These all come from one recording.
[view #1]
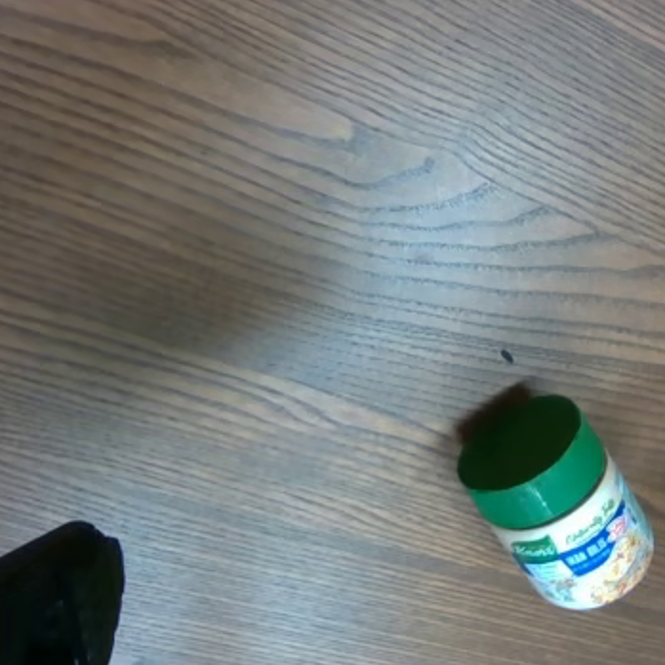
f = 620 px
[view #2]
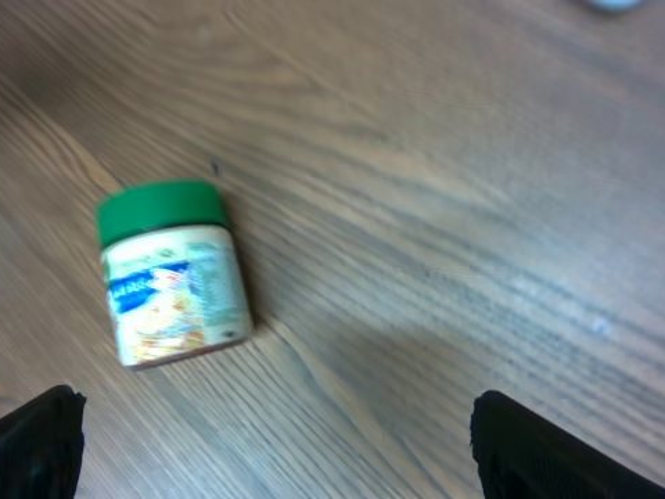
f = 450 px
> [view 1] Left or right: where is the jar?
right
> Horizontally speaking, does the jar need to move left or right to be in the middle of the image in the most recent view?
right
